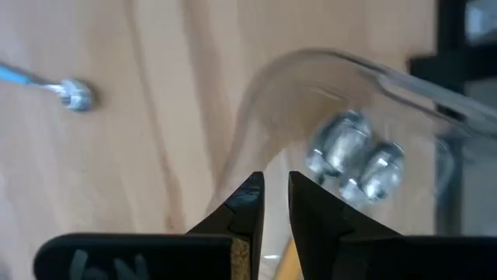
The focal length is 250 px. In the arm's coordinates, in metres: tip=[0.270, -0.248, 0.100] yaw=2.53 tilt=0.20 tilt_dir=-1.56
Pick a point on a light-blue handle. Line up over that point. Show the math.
Light-blue handle: pixel (12, 76)
Where the gripper would land: (277, 141)
Gap right in the image ≈ -0.250 m
Gap up in the image ≈ 0.058 m
Image right, in the arm's axes = (cos(yaw), sin(yaw)) = (cos(2.53), sin(2.53)) = (-0.819, 0.574)
Image up, in the arm's axes = (-sin(yaw), cos(yaw)) = (-0.574, -0.819)
Move = gap right × image right + gap up × image up = -0.250 × (-0.819, 0.574) + 0.058 × (-0.574, -0.819) = (0.171, -0.191) m
Goal = tip + move = (0.270, -0.248) + (0.171, -0.191) = (0.441, -0.439) m
Distance to move = √(0.171² + (-0.191)²) = 0.256 m
Lined up already (within 0.02 m)? 0.256 ≥ 0.02, so no
